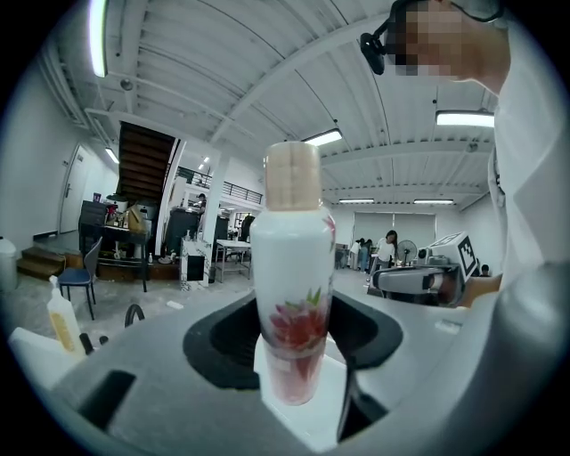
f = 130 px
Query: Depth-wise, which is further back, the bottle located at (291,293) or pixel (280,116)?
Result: Pixel (280,116)
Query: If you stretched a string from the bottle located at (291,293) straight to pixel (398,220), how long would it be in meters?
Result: 6.13 meters
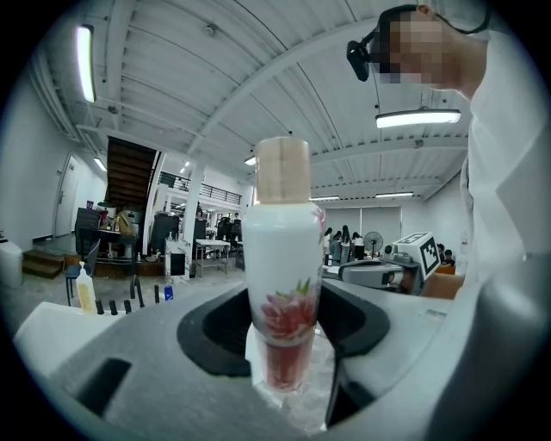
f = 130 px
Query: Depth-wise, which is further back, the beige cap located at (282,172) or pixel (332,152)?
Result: Pixel (332,152)
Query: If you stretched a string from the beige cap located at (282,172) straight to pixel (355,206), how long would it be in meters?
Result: 6.07 meters
